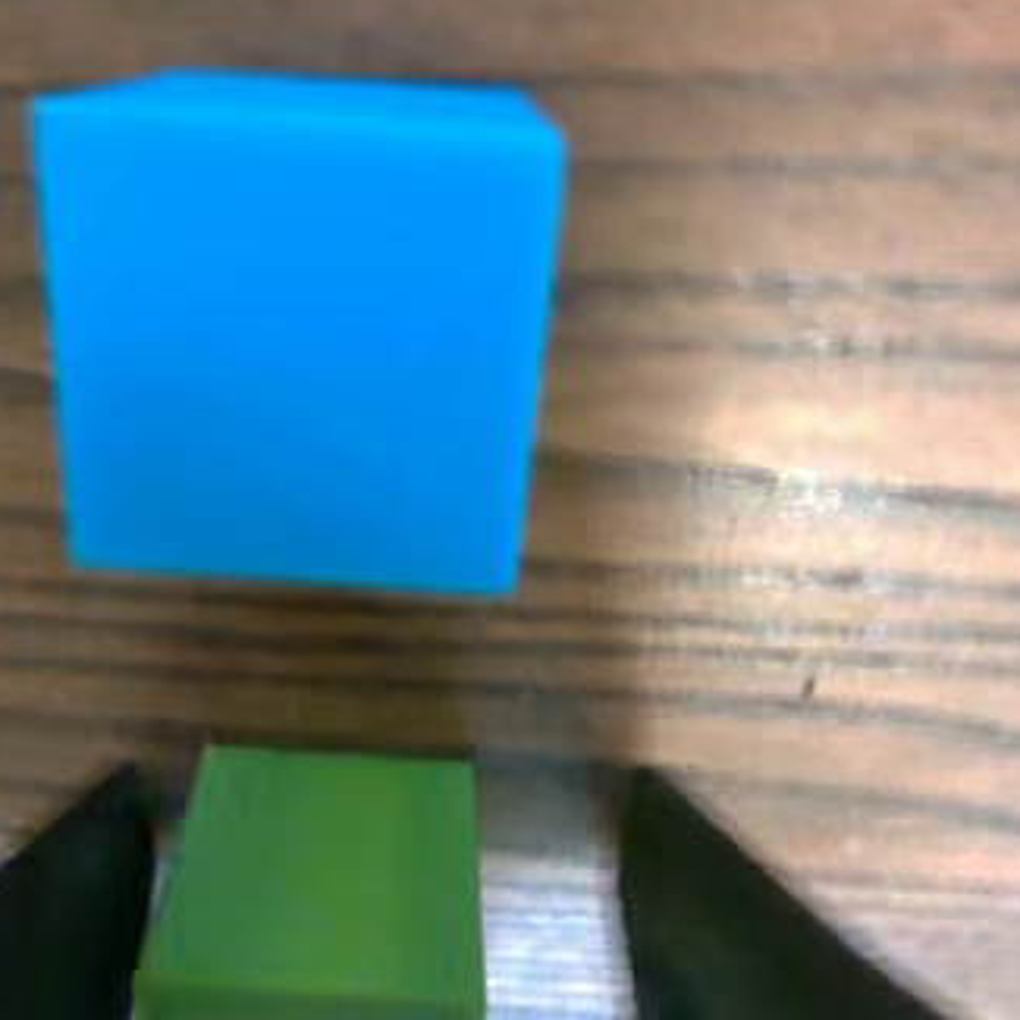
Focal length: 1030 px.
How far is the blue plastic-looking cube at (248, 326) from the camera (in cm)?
5.6
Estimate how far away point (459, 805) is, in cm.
9.3
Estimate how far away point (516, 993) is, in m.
0.110
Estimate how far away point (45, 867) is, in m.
0.074
